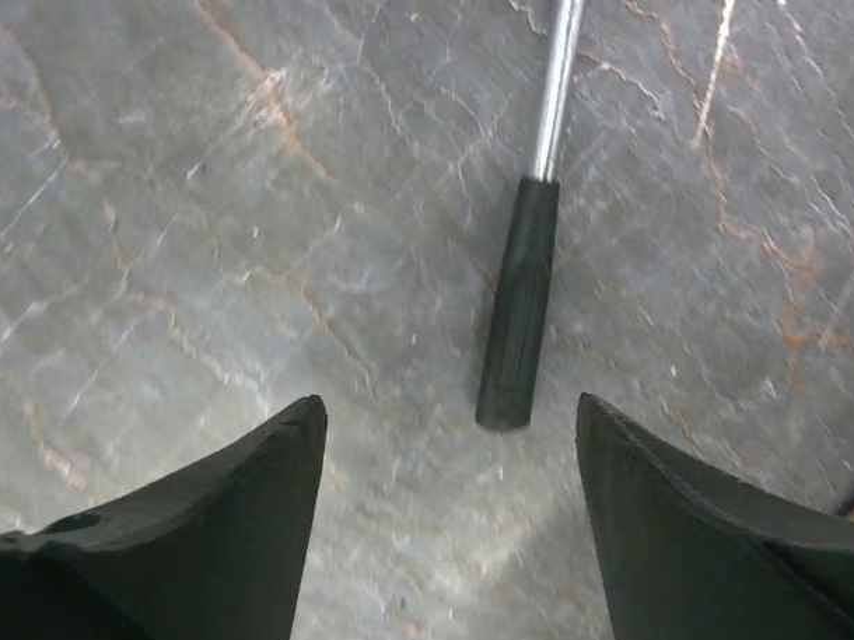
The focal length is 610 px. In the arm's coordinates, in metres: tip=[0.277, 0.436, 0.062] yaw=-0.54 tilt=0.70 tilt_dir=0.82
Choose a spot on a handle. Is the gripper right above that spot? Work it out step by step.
Handle: at (525, 272)
Spot straight below the gripper: (426, 361)
Gap right in the picture ~ 0.029 m
Gap up in the picture ~ 0.029 m
Picture right, in the arm's axes = (cos(yaw), sin(yaw)) = (cos(-0.54), sin(-0.54)) = (0.858, -0.514)
Picture up, in the arm's axes = (-sin(yaw), cos(yaw)) = (0.514, 0.858)
Move = gap right * picture right + gap up * picture up = 0.029 * (0.858, -0.514) + 0.029 * (0.514, 0.858) = (0.040, 0.010) m
New position = tip + move = (0.277, 0.436) + (0.040, 0.010) = (0.317, 0.446) m
Length of the move = sqrt(0.040**2 + 0.010**2) = 0.041 m
Lined up (within 0.02 m)? 0.041 >= 0.02, so no
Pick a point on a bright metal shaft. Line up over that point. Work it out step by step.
Bright metal shaft: at (538, 174)
Spot straight below the gripper: (426, 361)
Gap right in the picture ~ 0.035 m
Gap up in the picture ~ 0.058 m
Picture right, in the arm's axes = (cos(yaw), sin(yaw)) = (cos(-0.54), sin(-0.54)) = (0.858, -0.514)
Picture up, in the arm's axes = (-sin(yaw), cos(yaw)) = (0.514, 0.858)
Move = gap right * picture right + gap up * picture up = 0.035 * (0.858, -0.514) + 0.058 * (0.514, 0.858) = (0.060, 0.032) m
New position = tip + move = (0.277, 0.436) + (0.060, 0.032) = (0.337, 0.468) m
Length of the move = sqrt(0.060**2 + 0.032**2) = 0.068 m
Lined up already (within 0.02 m)? 0.068 >= 0.02, so no
